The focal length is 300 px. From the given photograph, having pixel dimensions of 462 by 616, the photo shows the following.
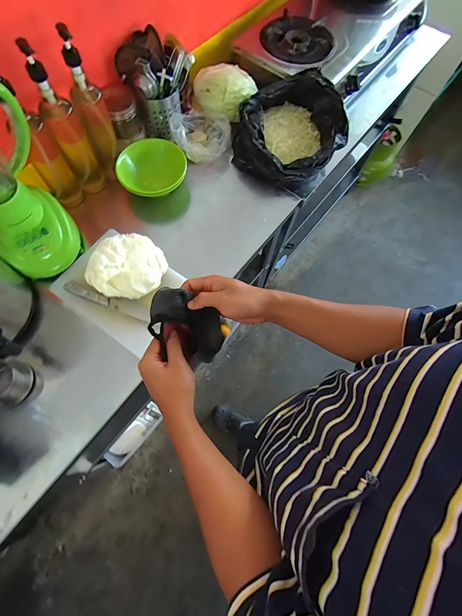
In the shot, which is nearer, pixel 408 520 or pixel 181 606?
pixel 408 520

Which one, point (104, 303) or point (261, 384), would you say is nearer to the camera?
point (104, 303)

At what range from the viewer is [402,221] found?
1707 mm

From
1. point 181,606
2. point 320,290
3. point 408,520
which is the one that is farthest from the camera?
point 320,290

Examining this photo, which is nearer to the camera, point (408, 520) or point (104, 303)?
point (408, 520)

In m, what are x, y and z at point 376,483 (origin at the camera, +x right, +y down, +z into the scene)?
(0.115, 0.139, 0.234)

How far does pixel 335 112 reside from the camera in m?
0.746

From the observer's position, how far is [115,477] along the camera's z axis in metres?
1.241

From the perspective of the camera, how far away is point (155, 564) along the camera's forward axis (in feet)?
3.713

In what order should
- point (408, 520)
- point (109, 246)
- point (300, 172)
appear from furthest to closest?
point (300, 172), point (109, 246), point (408, 520)

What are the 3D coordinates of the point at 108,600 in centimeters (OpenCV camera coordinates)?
(-44.3, 105.4, 106.8)

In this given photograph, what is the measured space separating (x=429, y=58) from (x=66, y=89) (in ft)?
4.041

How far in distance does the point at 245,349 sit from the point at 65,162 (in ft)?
3.306

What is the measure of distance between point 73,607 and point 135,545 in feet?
0.835

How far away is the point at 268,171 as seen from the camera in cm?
77.5

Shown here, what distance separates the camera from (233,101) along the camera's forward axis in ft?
2.587

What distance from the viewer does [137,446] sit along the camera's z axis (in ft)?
3.634

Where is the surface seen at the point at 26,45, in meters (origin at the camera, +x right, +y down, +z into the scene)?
(-0.335, -0.430, 0.485)

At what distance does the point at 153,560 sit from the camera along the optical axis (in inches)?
44.68

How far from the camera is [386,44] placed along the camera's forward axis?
3.004ft

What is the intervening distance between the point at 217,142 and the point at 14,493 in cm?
111.5

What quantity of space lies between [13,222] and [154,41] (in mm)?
504

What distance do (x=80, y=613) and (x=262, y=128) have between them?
169.2cm
